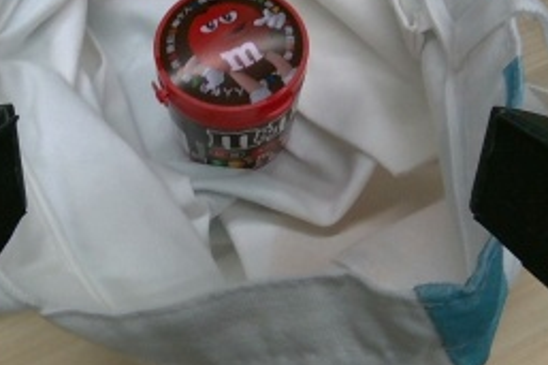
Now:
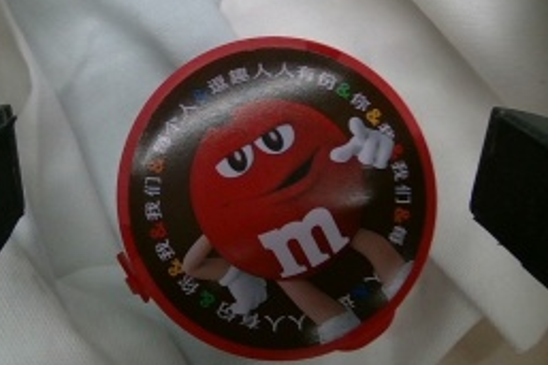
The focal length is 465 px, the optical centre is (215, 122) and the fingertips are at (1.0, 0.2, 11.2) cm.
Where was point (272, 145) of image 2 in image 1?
[226, 19]
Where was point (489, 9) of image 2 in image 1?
out of view
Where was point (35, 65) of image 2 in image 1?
[104, 56]
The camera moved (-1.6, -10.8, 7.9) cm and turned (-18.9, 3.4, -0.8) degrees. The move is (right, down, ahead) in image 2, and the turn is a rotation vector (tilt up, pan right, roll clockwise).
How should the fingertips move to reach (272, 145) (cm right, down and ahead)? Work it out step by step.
Match in image 1: (226, 19)
Lens distortion: small
Corrected for the turn = (226, 19) rotated by (18.9, -3.4, 0.8) degrees = (201, -162)
Disparity in y = -162 - 145 = -307 px
Pixels from centre = -162 - 122 = -284 px
Depth = (focal length · move down - pixels from centre · move ahead) / disparity = (465 · (-10.8) - (-284) · 7.9) / (-307) = (-5022 - (-2243.6)) / (-307) = -2778.4 / (-307) = 9.1 cm
Right of the camera = (x - centre x) · depth / focal length = (272 - 215) · 9.1 / 465 = 1.1 cm
Down from the camera = (y - centre y) · depth / focal length = (145 - 122) · 9.1 / 465 = 0.5 cm
Offset = (right, down, depth) - fingertips = (1.1, 0.5, 9.1) - (1.0, 0.2, 11.2) = (0.1, 0.3, -2.1) cm
If I closed now, would that point be between the fingertips? yes
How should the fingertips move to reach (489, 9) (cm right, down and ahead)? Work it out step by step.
Match in image 1: out of view, so can't triangulate
Depth ≈ 14.2 cm
Right of the camera = (x - centre x) · depth / focal length = (489 - 215) · 14.2 / 465 = 8.4 cm
Down from the camera = (y - centre y) · depth / focal length = (9 - 122) · 14.2 / 465 = -3.5 cm
Offset = (right, down, depth) - fingertips = (8.4, -3.5, 14.2) - (1.0, 0.2, 11.2) = (7.4, -3.7, 3.0) cm
If I closed now, would that point be between the fingertips? no
